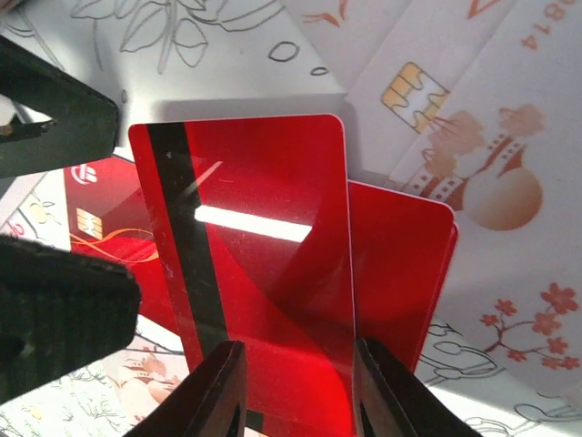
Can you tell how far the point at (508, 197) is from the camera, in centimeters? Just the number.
7.0
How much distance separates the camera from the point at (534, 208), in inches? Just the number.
2.7
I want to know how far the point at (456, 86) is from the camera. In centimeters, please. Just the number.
6.8
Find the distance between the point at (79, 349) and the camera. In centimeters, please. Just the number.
6.1
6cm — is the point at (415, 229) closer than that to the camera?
No.
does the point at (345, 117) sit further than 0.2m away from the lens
No.
